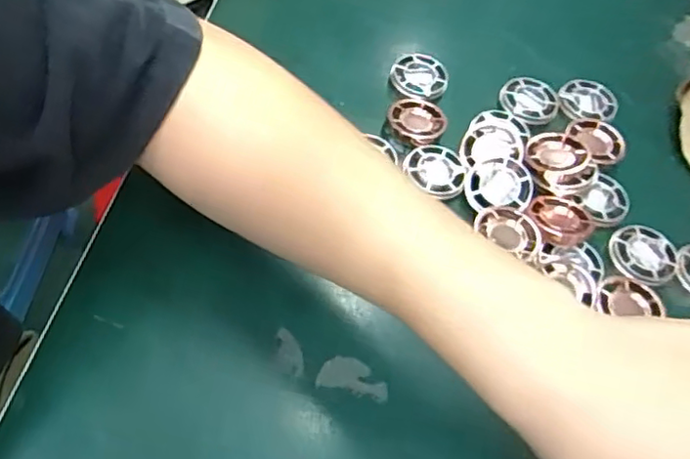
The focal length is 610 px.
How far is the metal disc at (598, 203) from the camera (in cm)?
38.6
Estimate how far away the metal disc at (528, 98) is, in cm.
42.8
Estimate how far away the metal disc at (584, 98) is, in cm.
43.2
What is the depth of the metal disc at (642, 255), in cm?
36.9
